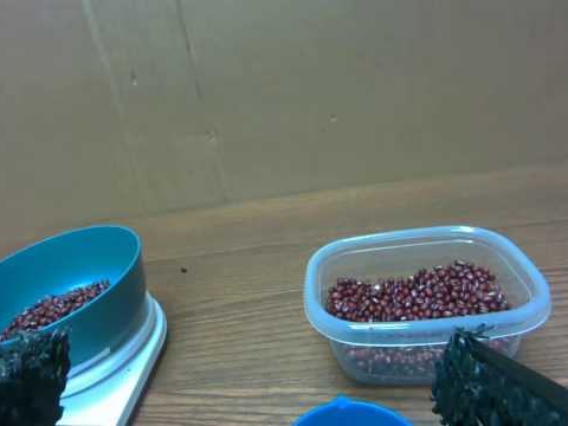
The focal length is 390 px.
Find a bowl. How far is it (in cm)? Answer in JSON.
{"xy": [388, 353], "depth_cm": 25.1}
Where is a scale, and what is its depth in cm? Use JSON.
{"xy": [108, 382], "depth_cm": 31.0}
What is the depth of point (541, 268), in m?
0.358
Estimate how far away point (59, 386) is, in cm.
9.1
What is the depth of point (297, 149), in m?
0.599
